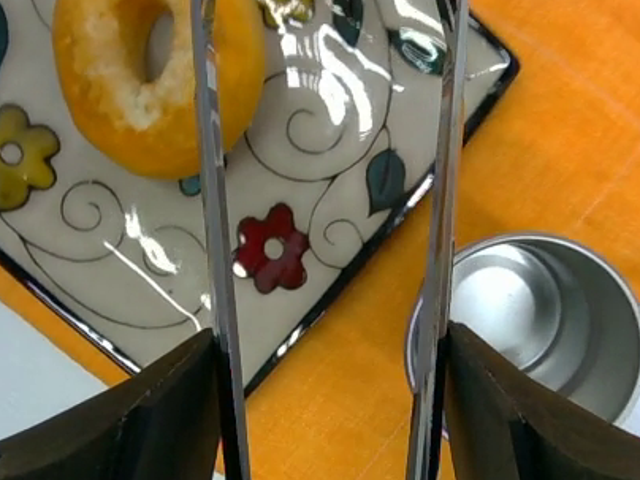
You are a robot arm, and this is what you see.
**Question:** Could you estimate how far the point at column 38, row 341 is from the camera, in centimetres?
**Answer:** 30.8 centimetres

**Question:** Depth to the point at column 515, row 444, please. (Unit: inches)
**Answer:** 3.1 inches

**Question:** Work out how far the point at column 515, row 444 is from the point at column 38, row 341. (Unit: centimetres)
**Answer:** 28.0 centimetres

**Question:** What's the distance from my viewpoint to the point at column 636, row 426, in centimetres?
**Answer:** 27.2 centimetres

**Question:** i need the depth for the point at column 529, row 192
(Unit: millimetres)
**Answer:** 266 millimetres

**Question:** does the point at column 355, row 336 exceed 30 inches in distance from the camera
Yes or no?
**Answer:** no

